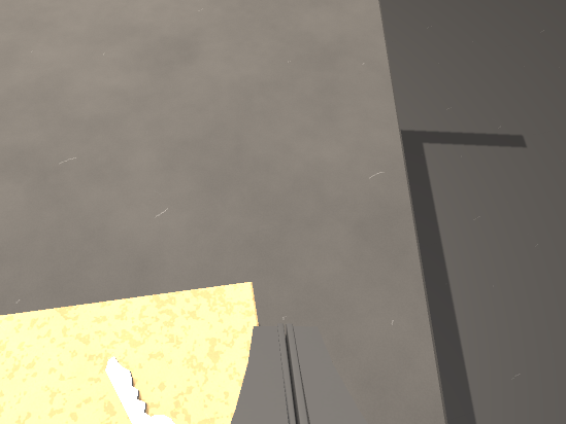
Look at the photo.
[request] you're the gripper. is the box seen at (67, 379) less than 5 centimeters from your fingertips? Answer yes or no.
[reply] no
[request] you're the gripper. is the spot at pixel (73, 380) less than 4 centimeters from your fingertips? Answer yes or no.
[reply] no
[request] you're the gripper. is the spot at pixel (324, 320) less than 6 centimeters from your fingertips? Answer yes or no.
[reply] no
